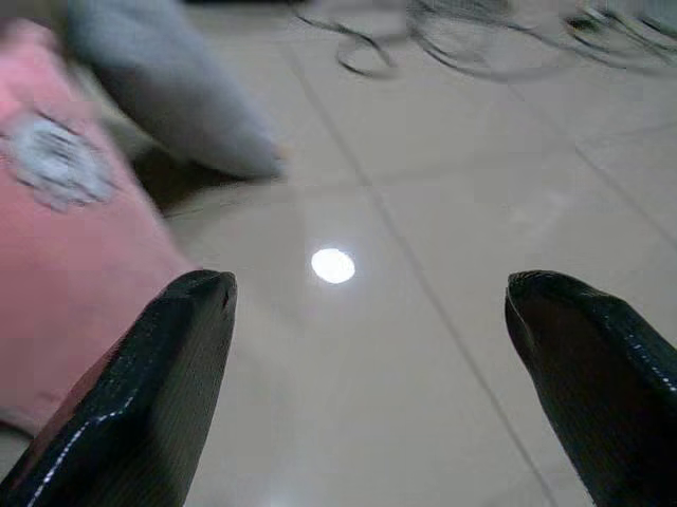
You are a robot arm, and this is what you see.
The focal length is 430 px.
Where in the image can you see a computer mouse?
There isn't a computer mouse in this view.
